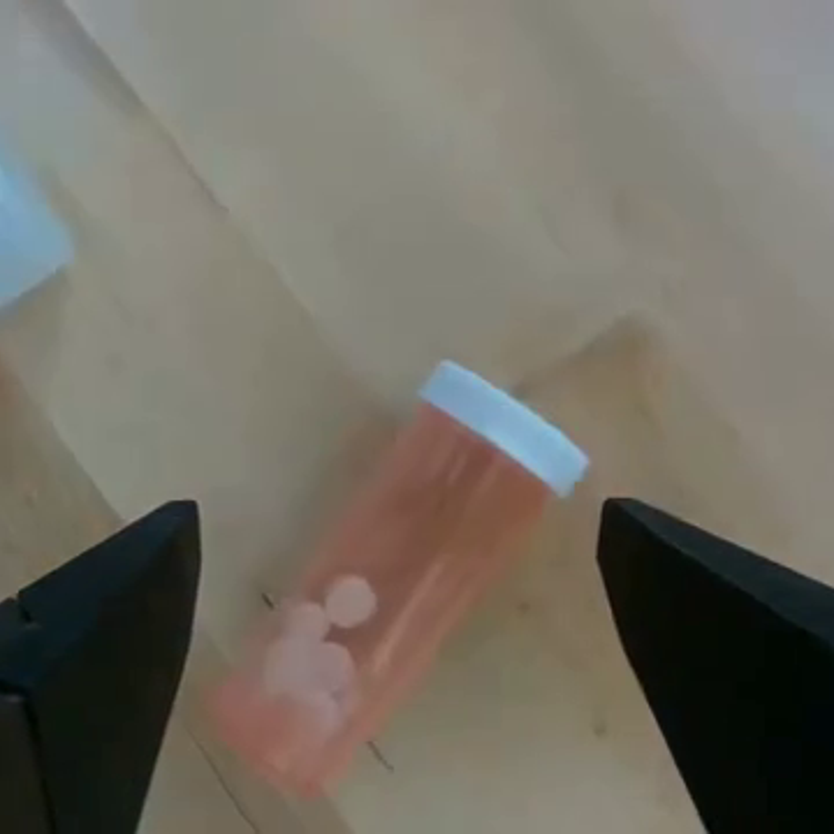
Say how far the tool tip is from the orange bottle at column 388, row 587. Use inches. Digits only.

0.4

